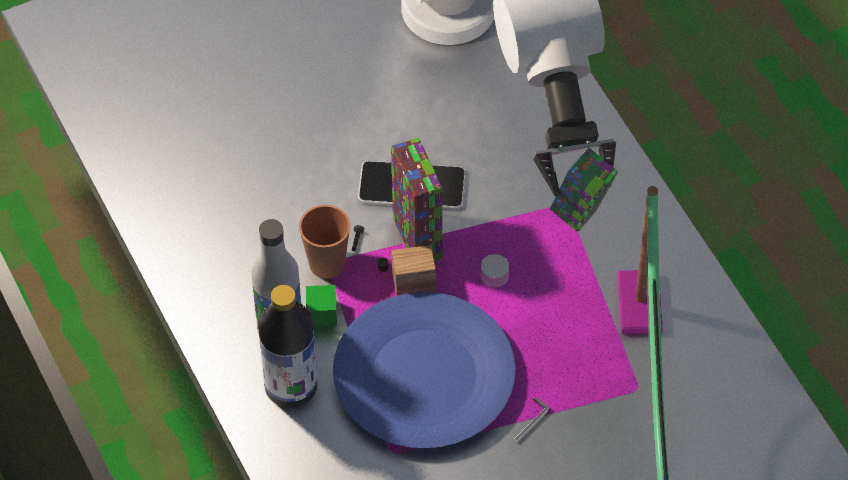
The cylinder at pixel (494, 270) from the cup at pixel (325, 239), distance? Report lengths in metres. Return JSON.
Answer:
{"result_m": 0.23}
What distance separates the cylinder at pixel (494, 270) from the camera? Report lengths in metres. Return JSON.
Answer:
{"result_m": 3.56}
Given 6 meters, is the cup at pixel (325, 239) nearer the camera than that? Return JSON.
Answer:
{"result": true}
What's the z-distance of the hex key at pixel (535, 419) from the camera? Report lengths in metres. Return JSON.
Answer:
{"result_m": 3.45}
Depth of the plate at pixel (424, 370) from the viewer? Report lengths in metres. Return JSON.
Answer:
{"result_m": 3.50}
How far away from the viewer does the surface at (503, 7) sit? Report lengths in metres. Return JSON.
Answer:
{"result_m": 3.31}
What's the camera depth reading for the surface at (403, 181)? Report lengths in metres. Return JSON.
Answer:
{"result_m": 3.49}
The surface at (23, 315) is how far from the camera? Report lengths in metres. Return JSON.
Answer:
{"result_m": 3.18}
